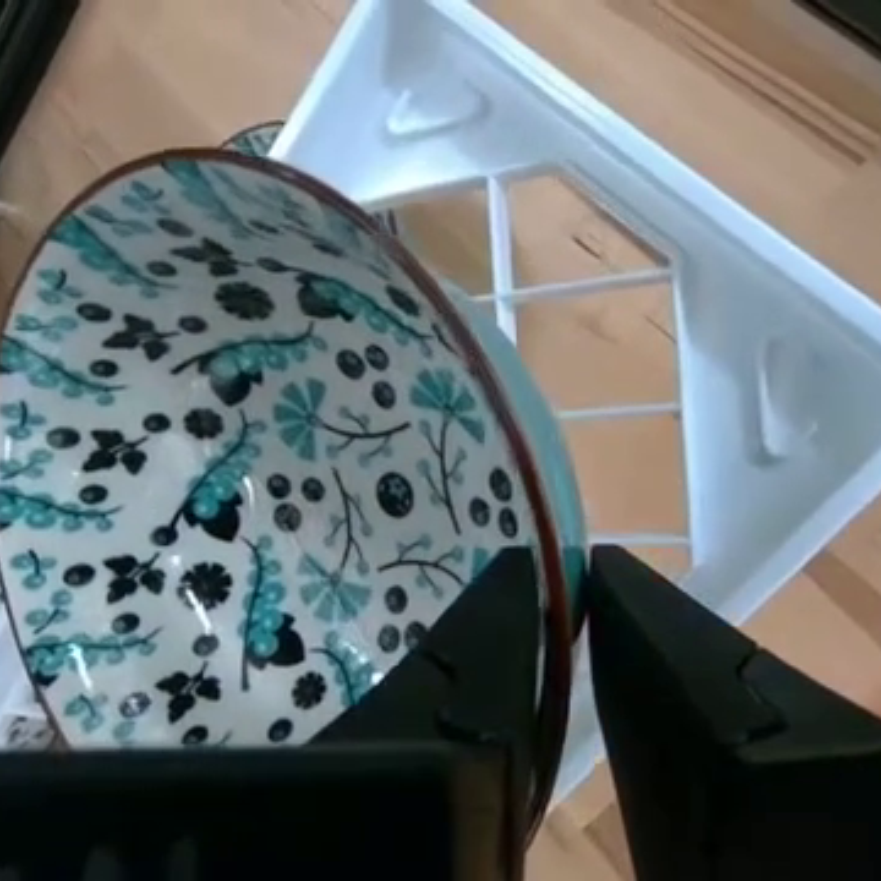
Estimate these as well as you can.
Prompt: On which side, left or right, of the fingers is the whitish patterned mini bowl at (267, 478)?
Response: left

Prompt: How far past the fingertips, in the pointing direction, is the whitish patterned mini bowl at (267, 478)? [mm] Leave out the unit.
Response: 49

